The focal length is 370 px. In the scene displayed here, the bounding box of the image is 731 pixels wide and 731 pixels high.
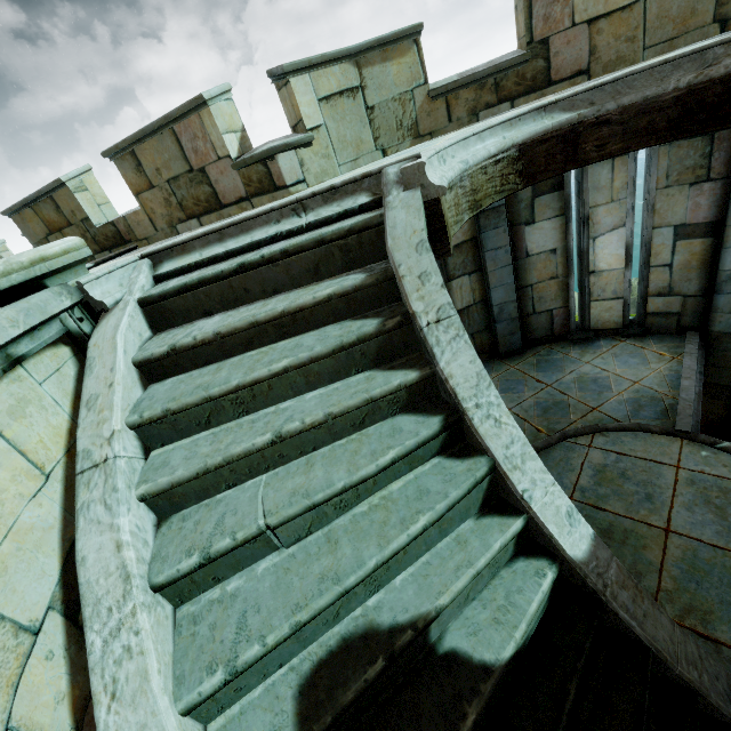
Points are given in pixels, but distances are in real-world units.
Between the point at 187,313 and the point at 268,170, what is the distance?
3.15 metres

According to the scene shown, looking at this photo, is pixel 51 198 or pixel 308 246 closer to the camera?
pixel 308 246

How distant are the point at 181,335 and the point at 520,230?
6.21m

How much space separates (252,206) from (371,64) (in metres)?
2.63

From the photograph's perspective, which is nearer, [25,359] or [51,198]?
[25,359]

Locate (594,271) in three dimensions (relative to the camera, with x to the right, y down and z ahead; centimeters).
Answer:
(431, -177, 688)

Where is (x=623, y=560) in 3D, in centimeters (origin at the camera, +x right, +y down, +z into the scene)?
(291, 220, 413)

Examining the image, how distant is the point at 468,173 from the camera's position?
3.30 m

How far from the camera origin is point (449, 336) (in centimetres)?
232

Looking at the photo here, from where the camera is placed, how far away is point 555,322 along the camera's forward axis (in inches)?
299

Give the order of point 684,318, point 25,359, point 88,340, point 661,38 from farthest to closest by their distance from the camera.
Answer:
point 684,318 → point 661,38 → point 88,340 → point 25,359

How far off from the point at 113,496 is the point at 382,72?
618 centimetres

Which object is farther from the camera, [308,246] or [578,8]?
[578,8]

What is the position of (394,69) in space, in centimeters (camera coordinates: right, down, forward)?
(43, -433, 534)

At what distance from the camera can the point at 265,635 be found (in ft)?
5.94

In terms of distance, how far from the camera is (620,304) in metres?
7.04

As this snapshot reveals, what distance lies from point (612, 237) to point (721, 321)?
90.3 inches

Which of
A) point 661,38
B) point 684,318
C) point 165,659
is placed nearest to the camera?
point 165,659

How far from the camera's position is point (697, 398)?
5699 mm

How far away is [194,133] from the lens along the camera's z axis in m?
5.11

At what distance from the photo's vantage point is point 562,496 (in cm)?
224

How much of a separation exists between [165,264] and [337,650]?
3.07m

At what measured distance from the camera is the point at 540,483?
7.27ft
